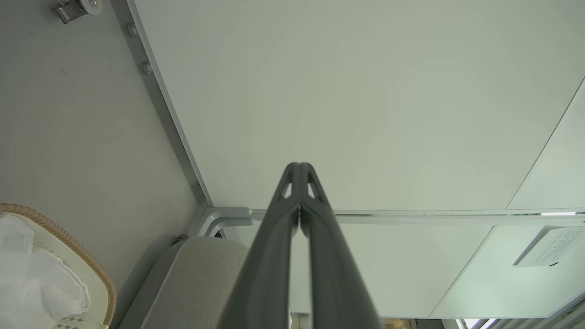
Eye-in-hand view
Input: Work out how far pixel <462, 236> is from the camera's viewpoint.
Output: The range from the camera to pixel <462, 236> is 0.829m.
Input: distance camera pixel <443, 34>
Output: From the lens, pixel <443, 34> is about 0.493m away.
Input: Which one is deeper in the image, pixel <164, 92> or pixel <357, 196>?
Output: Of pixel <357, 196> and pixel <164, 92>, the more remote from the camera is pixel <357, 196>.
Input: How far away from the viewer does pixel <64, 299> sit?
Output: Pixel <64, 299> appears at a camera distance of 0.348m.
Input: If I'm looking through this camera, how far away is pixel <505, 103>?
Output: The estimated depth of pixel <505, 103> from the camera is 0.545m.
Input: Compute the depth of pixel <135, 191> in camera coordinates.
Output: The distance between the camera and pixel <135, 191> comes out to 0.610m.
Input: Can you measure pixel <64, 299> to pixel <357, 196>?
Output: Measured point to point, pixel <64, 299> and pixel <357, 196> are 0.769m apart.
